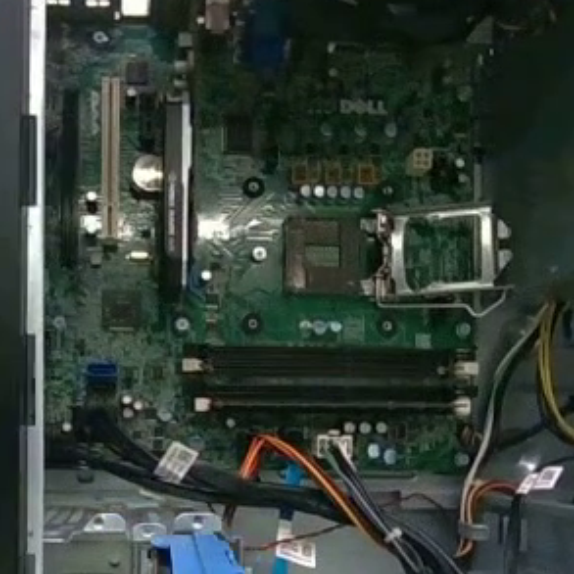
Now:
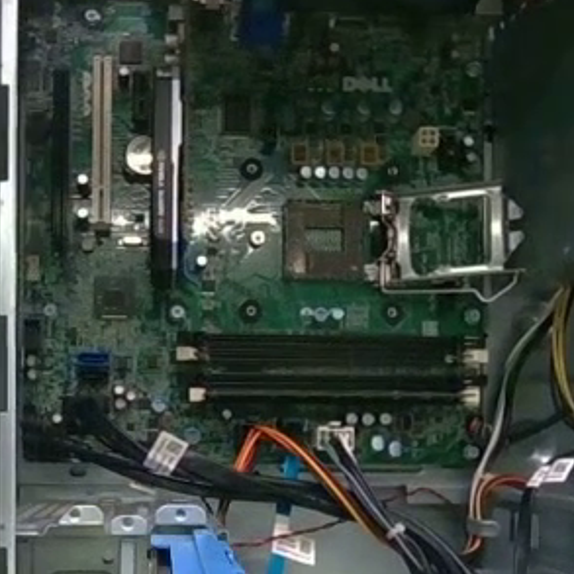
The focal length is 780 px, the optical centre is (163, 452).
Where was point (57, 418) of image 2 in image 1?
[67, 426]
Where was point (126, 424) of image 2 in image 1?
[133, 432]
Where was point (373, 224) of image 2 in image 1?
[369, 241]
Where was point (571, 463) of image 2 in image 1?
[558, 471]
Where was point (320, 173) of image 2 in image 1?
[319, 192]
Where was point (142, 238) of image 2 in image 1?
[148, 252]
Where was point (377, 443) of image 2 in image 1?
[373, 451]
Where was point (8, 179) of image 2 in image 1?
[37, 204]
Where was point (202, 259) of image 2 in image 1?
[206, 274]
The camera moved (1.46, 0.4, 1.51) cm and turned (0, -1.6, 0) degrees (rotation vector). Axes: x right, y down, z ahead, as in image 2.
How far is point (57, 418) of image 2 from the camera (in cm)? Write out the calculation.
Same point in image 1: (67, 426)
Lens distortion: small
Corrected for the turn = (67, 426) rotated by (0, 1.6, 0) degrees = (89, 426)
Parallax in x = 89 - 57 = 32 px
Pixels from centre = 89 - 163 = -74 px
Depth = (focal length * move right - pixels from centre * move ahead) / parallax = (780 * 1.46 - (-74) * 1.51) / 32 = (1138.8 - (-111.74)) / 32 = 1250.54 / 32 = 39.1 cm
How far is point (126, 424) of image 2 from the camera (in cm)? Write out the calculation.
Same point in image 1: (133, 432)
Lens distortion: small
Corrected for the turn = (133, 432) rotated by (0, 1.6, 0) degrees = (155, 432)
Parallax in x = 155 - 126 = 29 px
Pixels from centre = 155 - 163 = -8 px
Depth = (focal length * move right - pixels from centre * move ahead) / parallax = (780 * 1.46 - (-8) * 1.51) / 29 = (1138.8 - (-12.08)) / 29 = 1150.88 / 29 = 39.7 cm
